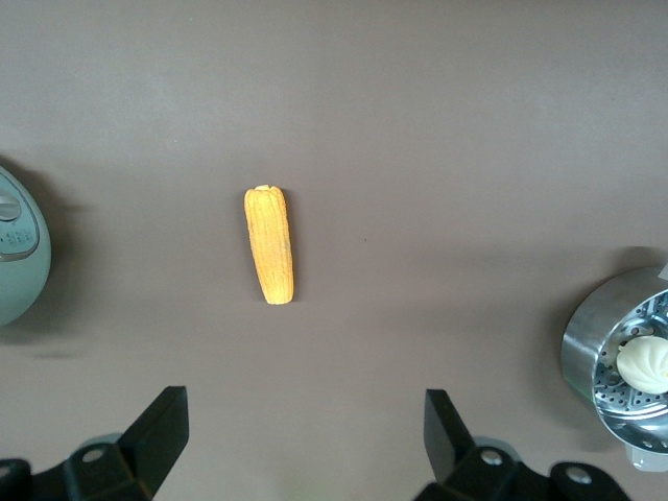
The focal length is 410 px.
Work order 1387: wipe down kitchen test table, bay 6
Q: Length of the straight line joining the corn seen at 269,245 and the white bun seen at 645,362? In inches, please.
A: Approx. 20.7 in
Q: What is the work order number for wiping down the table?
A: 1387
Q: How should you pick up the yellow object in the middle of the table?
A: Grip it gently across its narrow width.
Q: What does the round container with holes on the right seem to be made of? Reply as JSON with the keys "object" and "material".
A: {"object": "round container with holes", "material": "metal"}
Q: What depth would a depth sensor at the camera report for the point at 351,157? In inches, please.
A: Approx. 20.4 in
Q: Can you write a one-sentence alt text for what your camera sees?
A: A table seen from above, with a yellow item between a pale green appliance and a metal container, and two black gripper fingers at the bottom.
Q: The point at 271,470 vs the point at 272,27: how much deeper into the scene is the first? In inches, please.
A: Approx. 5.6 in
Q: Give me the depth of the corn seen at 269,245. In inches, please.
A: Approx. 19.7 in
